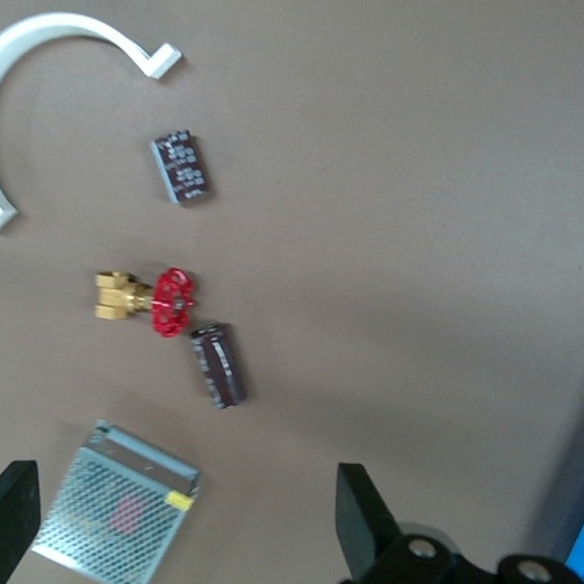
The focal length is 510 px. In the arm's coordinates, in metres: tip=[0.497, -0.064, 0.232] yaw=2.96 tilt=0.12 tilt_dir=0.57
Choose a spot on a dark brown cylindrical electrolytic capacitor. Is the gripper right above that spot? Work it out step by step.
Dark brown cylindrical electrolytic capacitor: pixel (210, 339)
Going straight down, the gripper lands at: (232, 324)
Gap right in the picture ≈ -0.016 m
Gap up in the picture ≈ -0.007 m
Picture right, in the arm's axes = (cos(yaw), sin(yaw)) = (cos(2.96), sin(2.96)) = (-0.984, 0.181)
Picture up, in the arm's axes = (-sin(yaw), cos(yaw)) = (-0.181, -0.984)
Move = gap right · picture right + gap up · picture up = -0.016 · (-0.984, 0.181) + (-0.007) · (-0.181, -0.984) = (0.017, 0.004) m
Target = tip + move = (0.497, -0.064) + (0.017, 0.004) = (0.514, -0.060) m
Distance to move = √(0.017² + 0.004²) = 0.017 m
Lined up (within 0.02 m)? 0.017 < 0.02, so yes
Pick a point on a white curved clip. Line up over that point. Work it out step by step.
White curved clip: pixel (34, 31)
Going straight down, the gripper lands at: (232, 324)
Gap right in the picture ≈ -0.137 m
Gap up in the picture ≈ 0.219 m
Picture right, in the arm's axes = (cos(yaw), sin(yaw)) = (cos(2.96), sin(2.96)) = (-0.984, 0.181)
Picture up, in the arm's axes = (-sin(yaw), cos(yaw)) = (-0.181, -0.984)
Move = gap right · picture right + gap up · picture up = -0.137 · (-0.984, 0.181) + 0.219 · (-0.181, -0.984) = (0.095, -0.240) m
Target = tip + move = (0.497, -0.064) + (0.095, -0.240) = (0.592, -0.304) m
Distance to move = √(0.095² + (-0.240)²) = 0.258 m
Lined up before the move (within 0.02 m)? 0.258 ≥ 0.02, so no
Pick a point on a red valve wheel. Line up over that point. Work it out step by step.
Red valve wheel: pixel (172, 300)
Going straight down, the gripper lands at: (232, 324)
Gap right in the picture ≈ -0.041 m
Gap up in the picture ≈ 0.027 m
Picture right, in the arm's axes = (cos(yaw), sin(yaw)) = (cos(2.96), sin(2.96)) = (-0.984, 0.181)
Picture up, in the arm's axes = (-sin(yaw), cos(yaw)) = (-0.181, -0.984)
Move = gap right · picture right + gap up · picture up = -0.041 · (-0.984, 0.181) + 0.027 · (-0.181, -0.984) = (0.035, -0.034) m
Target = tip + move = (0.497, -0.064) + (0.035, -0.034) = (0.532, -0.098) m
Distance to move = √(0.035² + (-0.034)²) = 0.049 m
Lined up before the move (within 0.02 m)? 0.049 ≥ 0.02, so no
